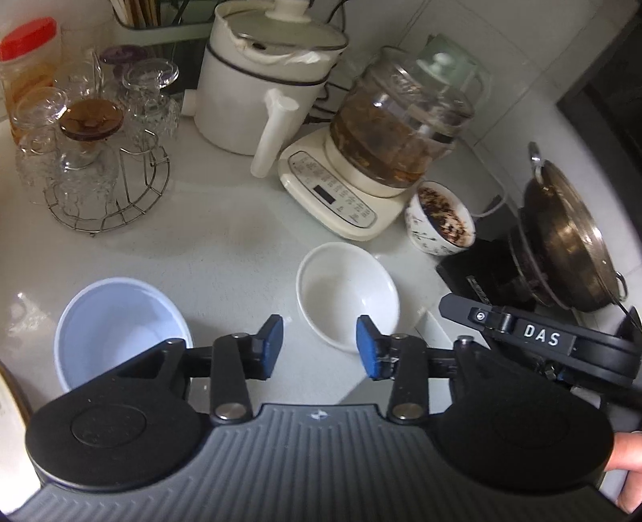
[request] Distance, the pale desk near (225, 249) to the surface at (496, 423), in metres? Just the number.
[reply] 0.306
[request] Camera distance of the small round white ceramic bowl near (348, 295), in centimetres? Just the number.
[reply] 34.6
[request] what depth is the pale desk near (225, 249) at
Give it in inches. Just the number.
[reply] 12.5
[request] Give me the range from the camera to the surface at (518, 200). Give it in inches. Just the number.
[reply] 29.8
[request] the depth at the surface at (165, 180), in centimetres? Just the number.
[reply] 32.4
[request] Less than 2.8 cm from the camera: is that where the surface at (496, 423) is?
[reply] No
